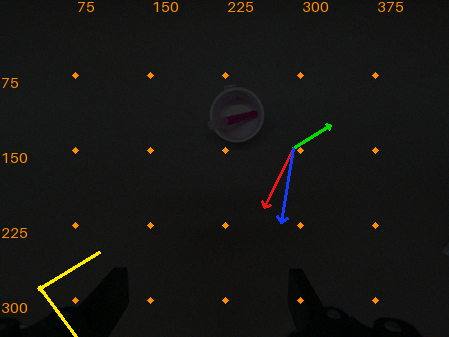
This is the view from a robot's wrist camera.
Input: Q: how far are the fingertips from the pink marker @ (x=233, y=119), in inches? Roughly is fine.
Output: 14 inches.
